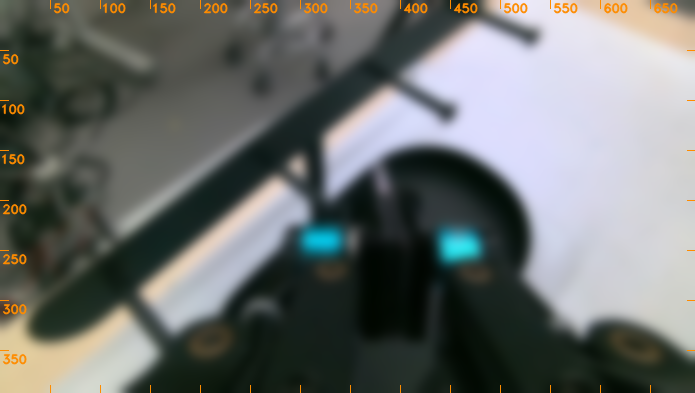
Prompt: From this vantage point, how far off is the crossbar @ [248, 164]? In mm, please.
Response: 134 mm.

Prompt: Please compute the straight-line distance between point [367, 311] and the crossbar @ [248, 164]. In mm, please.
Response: 75 mm.

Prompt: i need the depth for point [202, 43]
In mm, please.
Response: 1504 mm.

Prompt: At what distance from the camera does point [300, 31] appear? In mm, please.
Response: 1511 mm.

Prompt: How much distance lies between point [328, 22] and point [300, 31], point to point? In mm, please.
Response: 152 mm.

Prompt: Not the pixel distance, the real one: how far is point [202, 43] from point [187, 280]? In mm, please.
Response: 1481 mm.

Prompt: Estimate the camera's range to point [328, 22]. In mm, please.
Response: 1575 mm.

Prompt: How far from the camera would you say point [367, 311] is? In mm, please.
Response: 86 mm.

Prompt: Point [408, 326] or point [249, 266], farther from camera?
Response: Point [249, 266].

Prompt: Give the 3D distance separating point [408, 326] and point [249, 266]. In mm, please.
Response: 245 mm.

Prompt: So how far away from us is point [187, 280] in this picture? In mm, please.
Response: 302 mm.

